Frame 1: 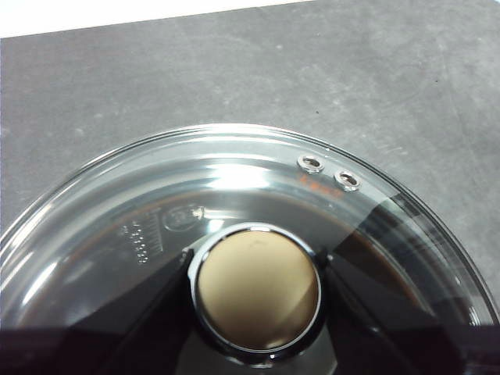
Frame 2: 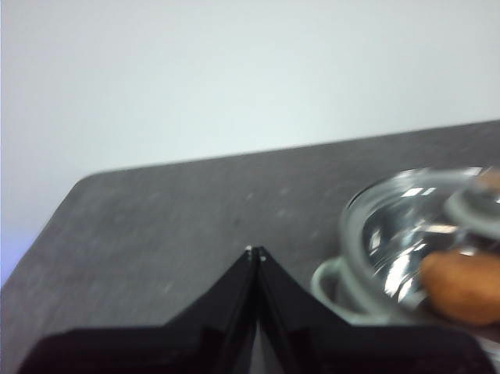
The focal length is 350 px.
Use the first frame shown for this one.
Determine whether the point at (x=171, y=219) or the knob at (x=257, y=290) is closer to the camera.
I'd say the knob at (x=257, y=290).
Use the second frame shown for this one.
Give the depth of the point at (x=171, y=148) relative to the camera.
78.9 cm.
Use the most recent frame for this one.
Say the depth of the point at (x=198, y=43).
Around 68.9 cm.
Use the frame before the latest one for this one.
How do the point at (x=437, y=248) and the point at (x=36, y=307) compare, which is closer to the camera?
Pretty sure it's the point at (x=36, y=307).
